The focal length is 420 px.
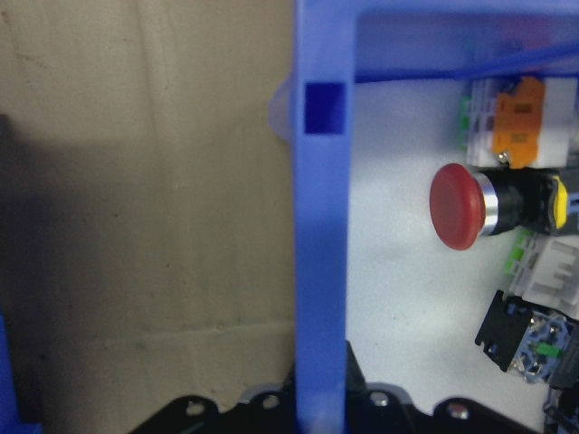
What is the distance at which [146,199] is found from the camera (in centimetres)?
23.5

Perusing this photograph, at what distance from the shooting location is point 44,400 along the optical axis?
10.10 inches

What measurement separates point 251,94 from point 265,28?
0.035m

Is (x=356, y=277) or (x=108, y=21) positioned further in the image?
(x=356, y=277)

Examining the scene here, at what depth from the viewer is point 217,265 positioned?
247mm

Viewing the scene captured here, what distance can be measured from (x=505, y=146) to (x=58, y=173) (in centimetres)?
23.8

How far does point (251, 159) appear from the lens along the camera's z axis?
23.5cm

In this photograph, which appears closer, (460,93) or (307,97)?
(307,97)

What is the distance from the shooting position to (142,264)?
0.798 feet

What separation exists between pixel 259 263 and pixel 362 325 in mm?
76

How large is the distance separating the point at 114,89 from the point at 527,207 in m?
0.226

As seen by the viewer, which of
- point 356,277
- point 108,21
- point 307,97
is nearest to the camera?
point 307,97

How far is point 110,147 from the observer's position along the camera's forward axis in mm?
228

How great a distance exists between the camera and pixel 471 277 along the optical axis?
0.260 metres

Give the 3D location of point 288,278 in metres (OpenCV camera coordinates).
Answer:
(-0.003, 0.037, 0.252)

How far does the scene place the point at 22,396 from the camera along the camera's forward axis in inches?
10.02

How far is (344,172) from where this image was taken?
0.091 meters

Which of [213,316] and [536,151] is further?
[213,316]

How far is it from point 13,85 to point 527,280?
0.970 feet

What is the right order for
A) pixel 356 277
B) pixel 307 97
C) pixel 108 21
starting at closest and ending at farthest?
pixel 307 97, pixel 108 21, pixel 356 277

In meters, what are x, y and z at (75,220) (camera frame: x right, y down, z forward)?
(-0.122, 0.002, 0.235)

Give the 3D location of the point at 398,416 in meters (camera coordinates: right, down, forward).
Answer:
(0.027, 0.051, 0.106)

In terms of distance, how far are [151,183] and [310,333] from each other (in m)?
0.164
